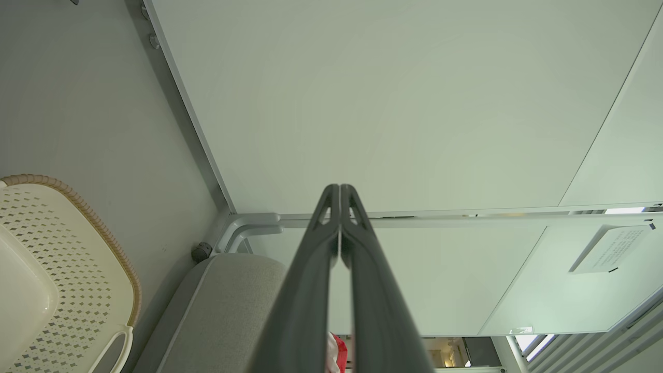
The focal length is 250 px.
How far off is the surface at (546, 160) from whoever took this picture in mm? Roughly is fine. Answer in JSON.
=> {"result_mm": 740}
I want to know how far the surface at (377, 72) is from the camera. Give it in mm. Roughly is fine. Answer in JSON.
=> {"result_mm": 617}
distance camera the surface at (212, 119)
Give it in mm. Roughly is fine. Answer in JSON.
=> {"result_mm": 714}
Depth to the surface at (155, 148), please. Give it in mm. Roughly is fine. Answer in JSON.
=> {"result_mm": 655}
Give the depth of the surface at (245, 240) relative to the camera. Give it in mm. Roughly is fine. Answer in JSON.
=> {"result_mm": 1013}
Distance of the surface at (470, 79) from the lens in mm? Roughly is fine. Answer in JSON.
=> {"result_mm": 612}
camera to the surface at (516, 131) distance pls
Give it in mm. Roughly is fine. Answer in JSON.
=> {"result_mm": 689}
